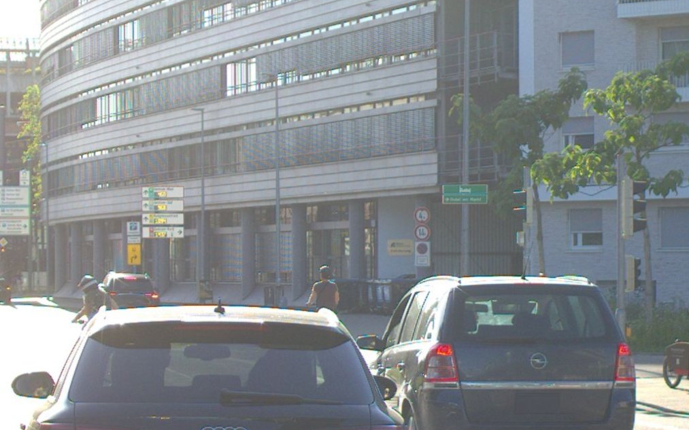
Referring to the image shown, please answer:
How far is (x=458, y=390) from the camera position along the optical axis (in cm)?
1680

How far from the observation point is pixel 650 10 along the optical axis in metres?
74.2

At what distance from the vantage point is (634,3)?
75.2 meters

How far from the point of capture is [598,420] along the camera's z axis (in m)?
17.1

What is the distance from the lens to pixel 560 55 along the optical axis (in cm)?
7694
